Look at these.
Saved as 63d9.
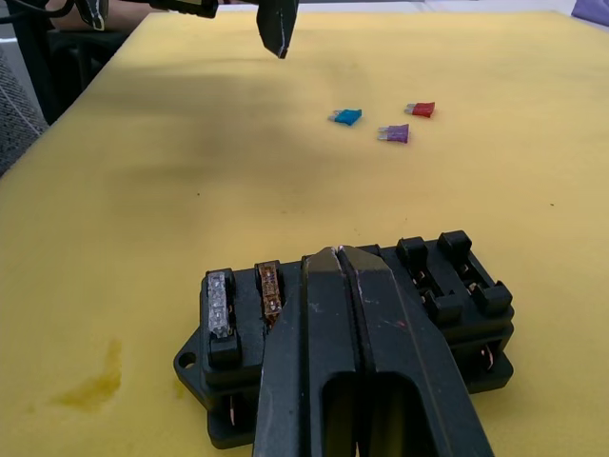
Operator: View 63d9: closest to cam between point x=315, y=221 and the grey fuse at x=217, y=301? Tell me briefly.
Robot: Closer: the grey fuse at x=217, y=301
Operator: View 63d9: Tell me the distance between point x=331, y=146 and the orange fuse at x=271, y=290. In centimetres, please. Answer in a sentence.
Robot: It comes to 13cm.
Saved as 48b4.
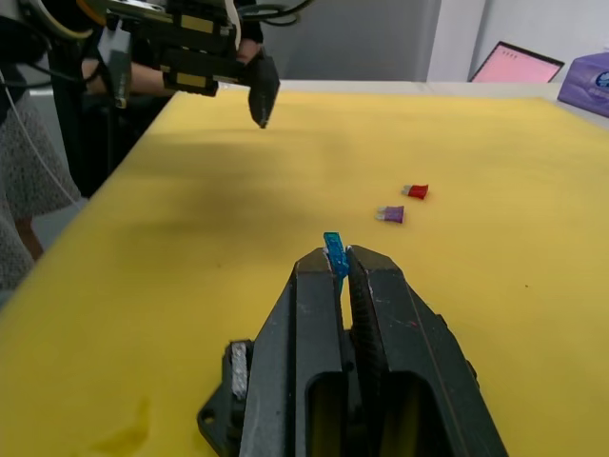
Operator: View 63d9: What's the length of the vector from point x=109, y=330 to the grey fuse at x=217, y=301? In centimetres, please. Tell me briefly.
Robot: Approximately 5cm.
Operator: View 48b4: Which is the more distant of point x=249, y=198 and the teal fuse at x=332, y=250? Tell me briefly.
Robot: Point x=249, y=198.
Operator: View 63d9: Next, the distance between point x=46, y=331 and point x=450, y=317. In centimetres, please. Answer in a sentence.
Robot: It comes to 13cm.
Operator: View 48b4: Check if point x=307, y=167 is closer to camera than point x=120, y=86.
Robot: nope
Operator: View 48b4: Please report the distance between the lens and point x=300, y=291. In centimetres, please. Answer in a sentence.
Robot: It's roughly 7cm from the lens.
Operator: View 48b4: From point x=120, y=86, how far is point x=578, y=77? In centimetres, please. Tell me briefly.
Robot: Straight line: 61cm.
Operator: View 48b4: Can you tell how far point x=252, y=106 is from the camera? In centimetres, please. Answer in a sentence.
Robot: I'd estimate 23cm.
